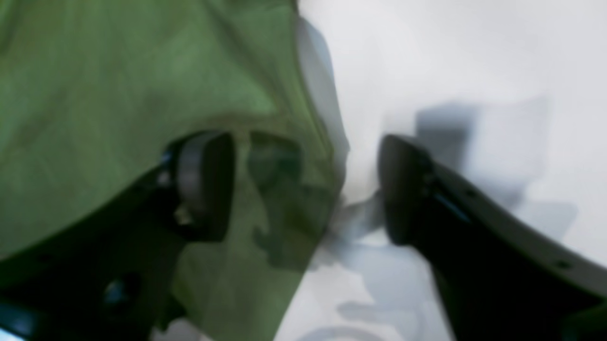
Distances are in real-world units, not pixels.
distance from the spot at pixel (552, 39) to the spot at pixel (404, 59) - 4 cm
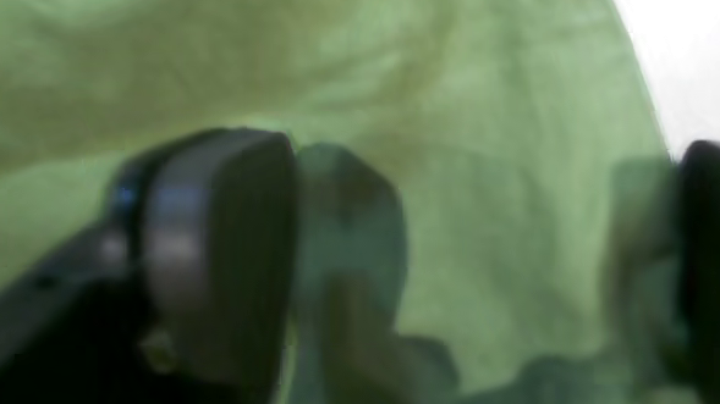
distance from the spot at pixel (93, 261) to the spot at pixel (124, 57) - 5 cm
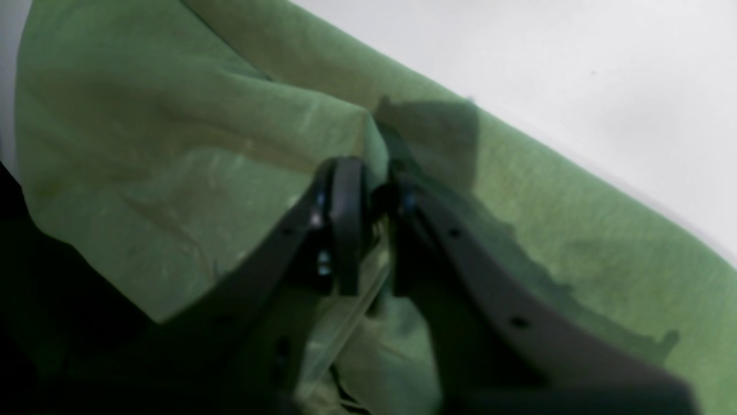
distance from the spot at pixel (335, 27) to the spot at pixel (560, 373) - 12 cm
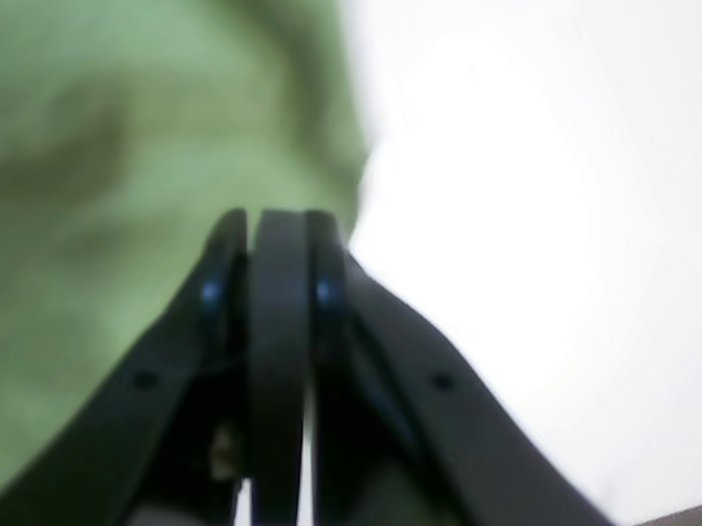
distance from the spot at pixel (105, 53) to the spot at pixel (661, 208) - 16 cm
